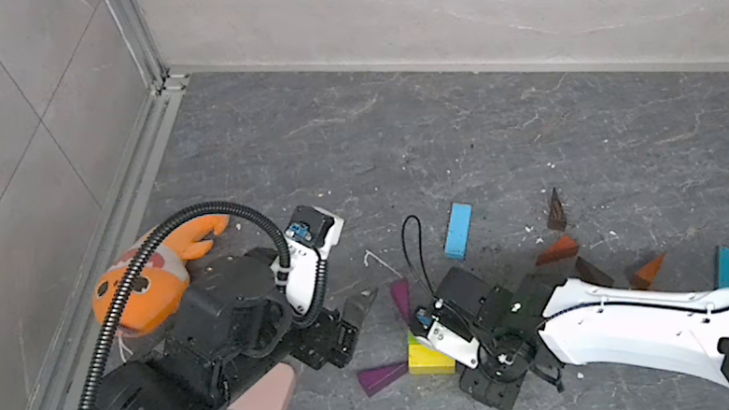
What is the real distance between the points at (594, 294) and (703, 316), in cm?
11.0
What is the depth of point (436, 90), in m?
1.21
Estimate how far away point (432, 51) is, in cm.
124.7
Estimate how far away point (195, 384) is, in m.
0.52
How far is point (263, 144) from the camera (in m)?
1.13
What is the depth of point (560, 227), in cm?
101.5
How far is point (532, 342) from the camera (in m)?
0.62
